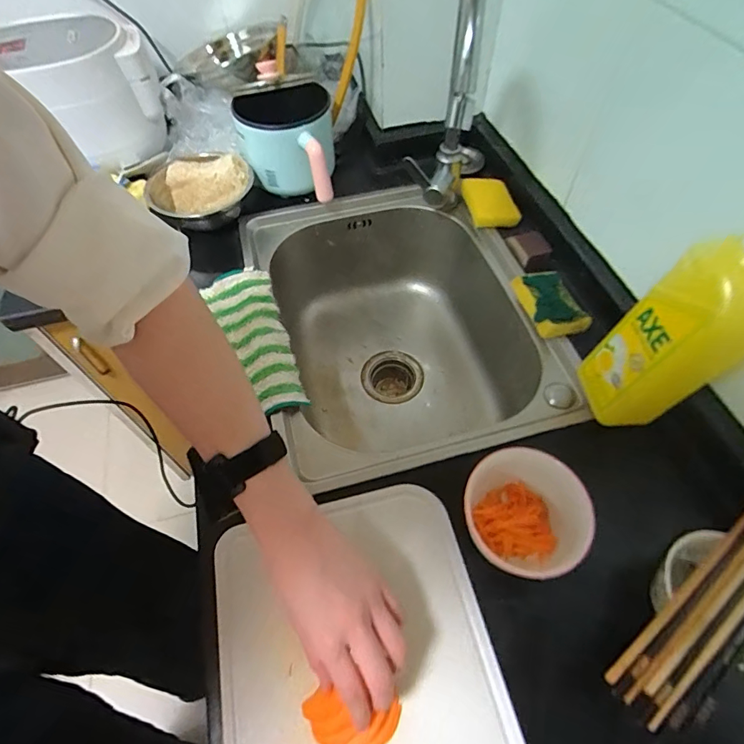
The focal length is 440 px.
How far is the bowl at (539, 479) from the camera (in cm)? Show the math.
Edge pixels: (530, 448), (531, 580)
Physical size: about 12.9 cm
Size in the image = sqrt((531 - 530)^2 + (580 - 448)^2) = 132 px
Distance = focal length * physical size / size in the image = 440 * 12.9 / 132 = 43.0 cm
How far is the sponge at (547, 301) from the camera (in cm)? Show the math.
Edge pixels: (531, 273), (570, 336)
Physical size: about 10.1 cm
Size in the image = sqrt((570 - 531)^2 + (336 - 273)^2) = 74 px
Distance = focal length * physical size / size in the image = 440 * 10.1 / 74 = 60.1 cm
